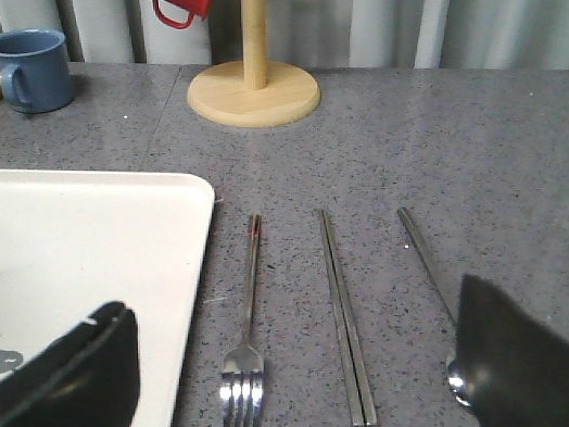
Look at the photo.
The up/down offset of the slim silver utensil at 363,413 from the tool axis, in the gripper's own frame, is one hundred forty-eight millimetres down.
Compared with the jaws, the fork handle at 254,223 is off to the left.
For alignment with the slim silver utensil at 363,413, the direction of travel is right.
